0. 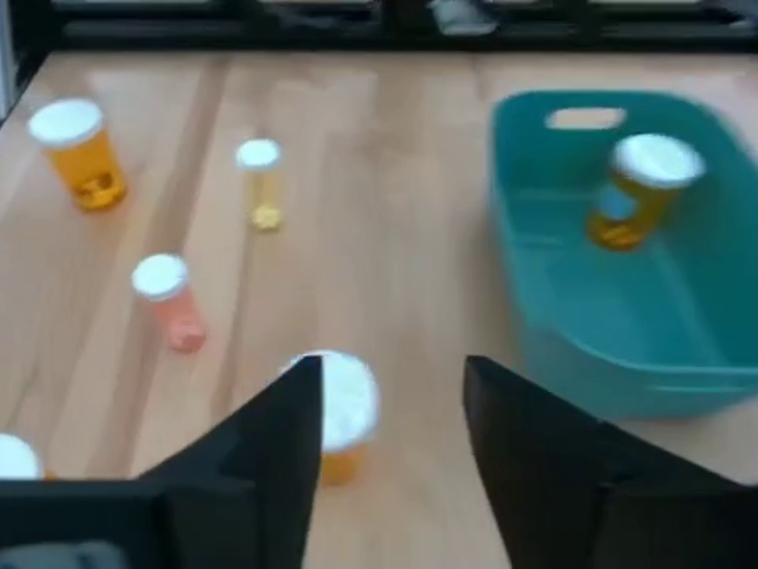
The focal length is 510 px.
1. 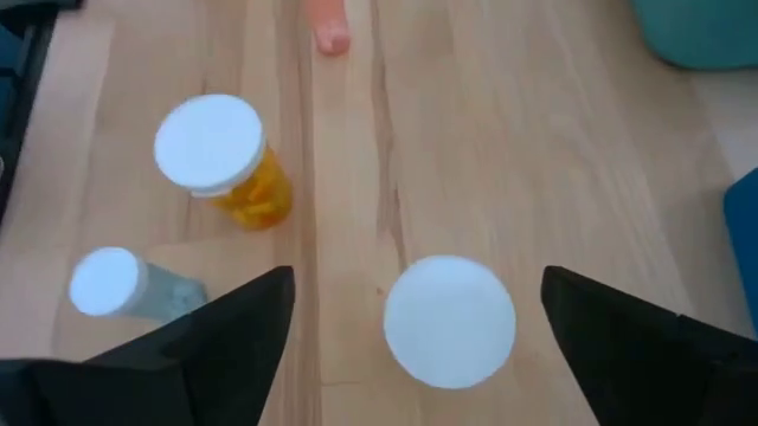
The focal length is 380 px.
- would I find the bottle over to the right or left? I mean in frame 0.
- right
